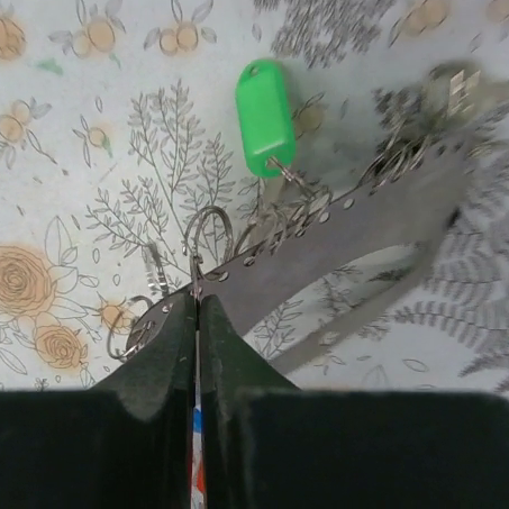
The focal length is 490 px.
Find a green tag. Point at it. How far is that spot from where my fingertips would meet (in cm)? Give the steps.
Where the fingertips would meet: at (198, 304), depth ≈ 14.9 cm
Green tag: at (264, 115), depth ≈ 18.6 cm
Forward = object depth - fingertip depth = 18.6 - 14.9 = 3.7 cm
Right of the fingertips ≈ 2.5 cm
Down from the fingertips ≈ -6.8 cm
Total distance = √(forward² + right² + down²) = √(3.7² + 2.5² + (-6.8)²) = 8.1 cm
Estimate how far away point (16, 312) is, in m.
0.26
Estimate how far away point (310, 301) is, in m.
0.23
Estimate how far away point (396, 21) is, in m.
0.19
